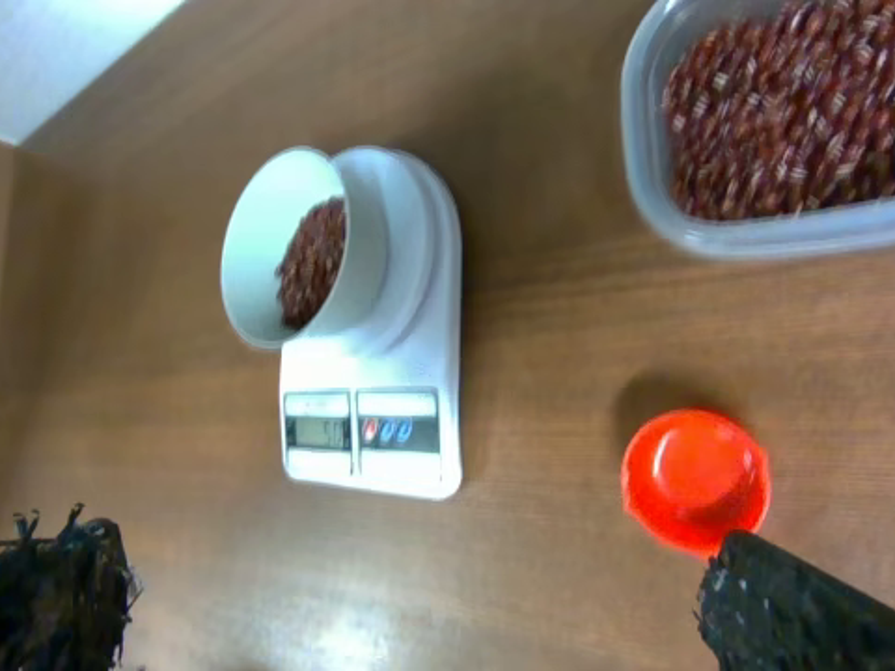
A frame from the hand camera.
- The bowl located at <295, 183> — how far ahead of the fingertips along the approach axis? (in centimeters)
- That'd be 32.5 cm.
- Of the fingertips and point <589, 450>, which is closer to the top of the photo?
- Point <589, 450> is closer to the top edge than the fingertips.
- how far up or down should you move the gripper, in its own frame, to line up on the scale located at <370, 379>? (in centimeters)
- Go 11.7 cm down.
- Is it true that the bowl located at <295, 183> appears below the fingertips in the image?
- No.
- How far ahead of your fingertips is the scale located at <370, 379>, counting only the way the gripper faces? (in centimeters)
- 27.1 cm ahead.
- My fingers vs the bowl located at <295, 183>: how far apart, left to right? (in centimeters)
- 8.7 cm left, roughly.
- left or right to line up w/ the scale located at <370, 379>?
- The scale located at <370, 379>? left.
